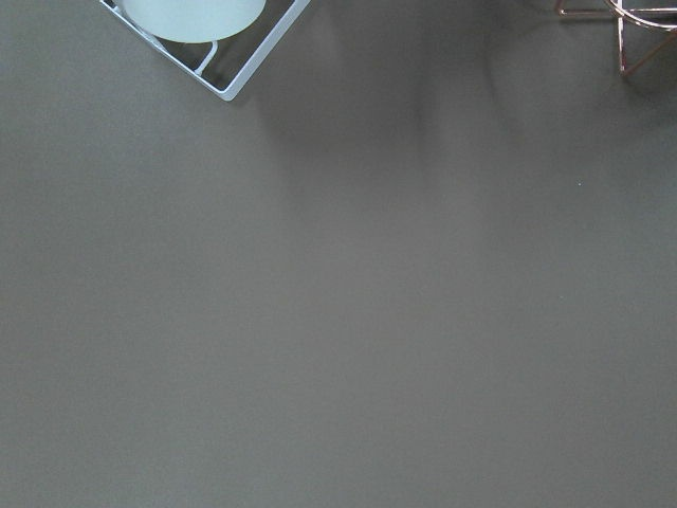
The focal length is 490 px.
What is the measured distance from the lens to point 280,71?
34.2 centimetres

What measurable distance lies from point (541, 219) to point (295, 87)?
187 millimetres

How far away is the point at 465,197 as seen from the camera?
0.32m

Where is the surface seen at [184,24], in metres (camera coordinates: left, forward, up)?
(0.077, 0.244, 0.115)

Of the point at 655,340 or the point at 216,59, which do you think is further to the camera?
the point at 216,59

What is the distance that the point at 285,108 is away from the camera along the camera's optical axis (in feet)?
1.11

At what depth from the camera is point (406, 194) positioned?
12.87 inches

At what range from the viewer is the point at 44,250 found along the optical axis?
346 millimetres

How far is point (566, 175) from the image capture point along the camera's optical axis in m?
0.32

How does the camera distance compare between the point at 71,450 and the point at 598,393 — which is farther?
the point at 71,450

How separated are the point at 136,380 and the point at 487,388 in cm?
23.1

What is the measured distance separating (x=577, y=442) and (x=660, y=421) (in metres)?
0.05

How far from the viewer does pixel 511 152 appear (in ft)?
1.06

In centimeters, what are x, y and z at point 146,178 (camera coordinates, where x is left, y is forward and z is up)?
(13.4, 34.4, 5.5)

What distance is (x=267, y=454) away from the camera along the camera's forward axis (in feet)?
1.05

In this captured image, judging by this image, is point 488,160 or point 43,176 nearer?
point 488,160

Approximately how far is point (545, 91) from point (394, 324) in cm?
18.3

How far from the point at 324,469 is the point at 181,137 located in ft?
0.80

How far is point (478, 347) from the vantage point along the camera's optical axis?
31.5 cm

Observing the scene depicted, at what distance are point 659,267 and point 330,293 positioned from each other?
20.9 centimetres

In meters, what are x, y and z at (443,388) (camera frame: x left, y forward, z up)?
(-0.067, 0.315, -0.084)
